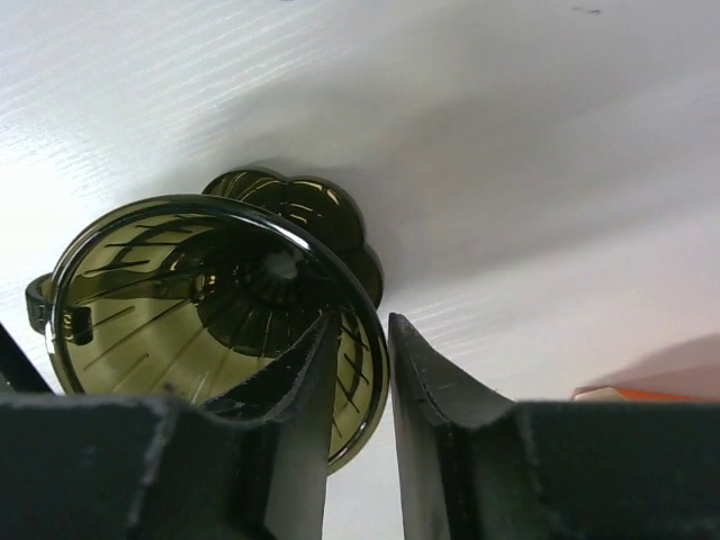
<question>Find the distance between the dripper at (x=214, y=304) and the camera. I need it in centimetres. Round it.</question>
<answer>approximately 19 cm</answer>
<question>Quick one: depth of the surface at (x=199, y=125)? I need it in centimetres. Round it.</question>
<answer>approximately 18 cm</answer>
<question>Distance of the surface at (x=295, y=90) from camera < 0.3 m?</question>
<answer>yes</answer>
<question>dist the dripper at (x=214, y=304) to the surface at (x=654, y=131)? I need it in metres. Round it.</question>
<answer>approximately 0.19 m</answer>
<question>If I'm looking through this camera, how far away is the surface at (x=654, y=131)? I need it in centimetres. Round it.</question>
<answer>approximately 17 cm</answer>
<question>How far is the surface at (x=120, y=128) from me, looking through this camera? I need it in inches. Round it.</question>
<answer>approximately 7 in</answer>
